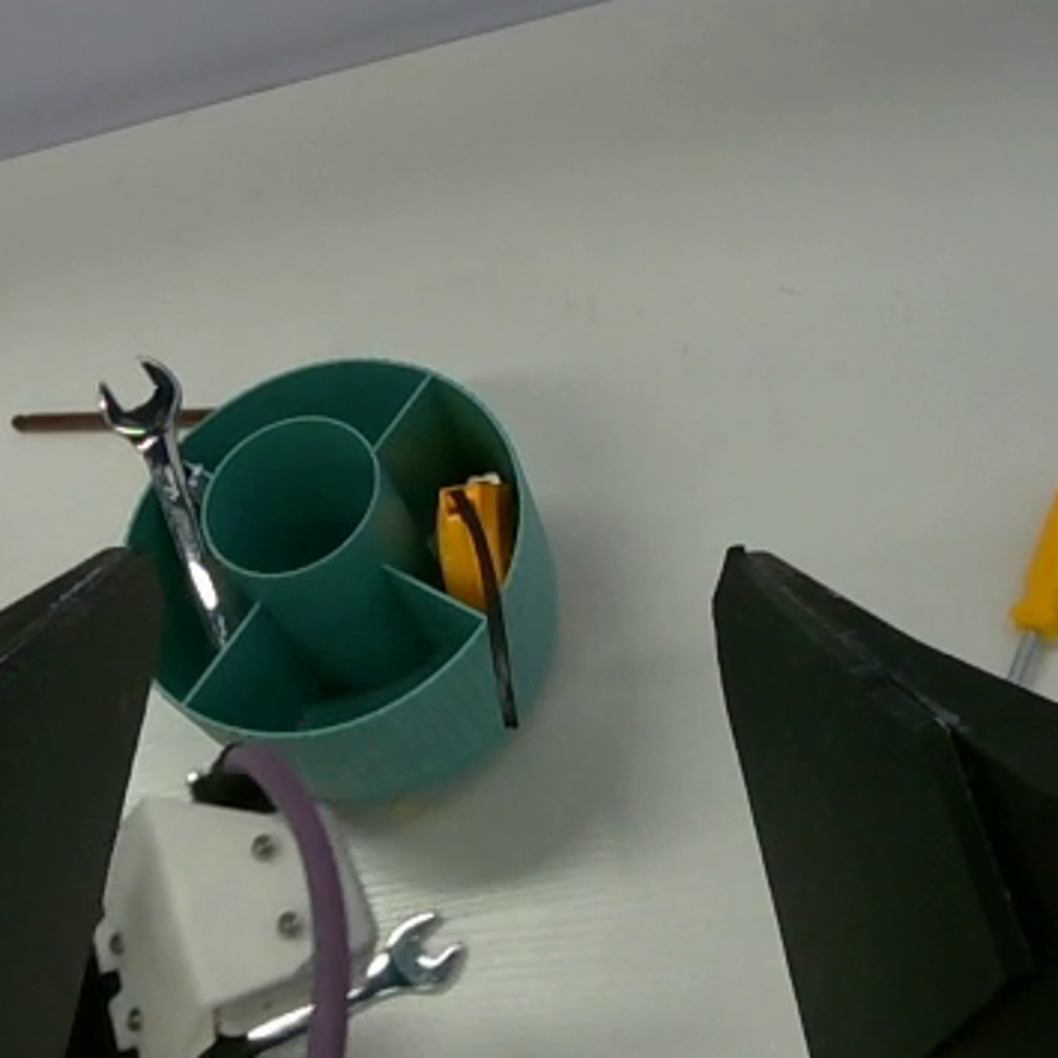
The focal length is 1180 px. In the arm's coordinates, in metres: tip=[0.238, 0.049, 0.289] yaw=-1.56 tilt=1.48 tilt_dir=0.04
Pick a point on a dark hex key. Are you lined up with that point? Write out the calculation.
Dark hex key: pixel (497, 641)
Going straight down, the gripper lands at: (674, 984)
Error right in the image ≈ -0.036 m
Error up in the image ≈ 0.083 m
Image right, in the arm's axes = (cos(yaw), sin(yaw)) = (cos(-1.56), sin(-1.56)) = (0.011, -1.000)
Image up, in the arm's axes = (-sin(yaw), cos(yaw)) = (1.000, 0.011)
Move = error right × image right + error up × image up = -0.036 × (0.011, -1.000) + 0.083 × (1.000, 0.011) = (0.083, 0.037) m
New position = tip + move = (0.238, 0.049) + (0.083, 0.037) = (0.321, 0.086) m
Length of the move = √(0.083² + 0.037²) = 0.091 m
Lined up (within 0.02 m)? 0.091 ≥ 0.02, so no
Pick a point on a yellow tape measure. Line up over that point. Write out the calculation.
Yellow tape measure: pixel (461, 551)
Going straight down, the gripper lands at: (674, 984)
Error right in the image ≈ -0.048 m
Error up in the image ≈ 0.119 m
Image right, in the arm's axes = (cos(yaw), sin(yaw)) = (cos(-1.56), sin(-1.56)) = (0.011, -1.000)
Image up, in the arm's axes = (-sin(yaw), cos(yaw)) = (1.000, 0.011)
Move = error right × image right + error up × image up = -0.048 × (0.011, -1.000) + 0.119 × (1.000, 0.011) = (0.118, 0.049) m
New position = tip + move = (0.238, 0.049) + (0.118, 0.049) = (0.356, 0.098) m
Length of the move = √(0.118² + 0.049²) = 0.128 m
Already lined up (within 0.02 m)? 0.128 ≥ 0.02, so no
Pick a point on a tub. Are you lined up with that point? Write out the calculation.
Tub: pixel (354, 688)
Going straight down, the gripper lands at: (674, 984)
Error right in the image ≈ -0.103 m
Error up in the image ≈ 0.099 m
Image right, in the arm's axes = (cos(yaw), sin(yaw)) = (cos(-1.56), sin(-1.56)) = (0.011, -1.000)
Image up, in the arm's axes = (-sin(yaw), cos(yaw)) = (1.000, 0.011)
Move = error right × image right + error up × image up = -0.103 × (0.011, -1.000) + 0.099 × (1.000, 0.011) = (0.098, 0.104) m
New position = tip + move = (0.238, 0.049) + (0.098, 0.104) = (0.336, 0.153) m
Length of the move = √(0.098² + 0.104²) = 0.143 m
Lined up (within 0.02 m)? 0.143 ≥ 0.02, so no
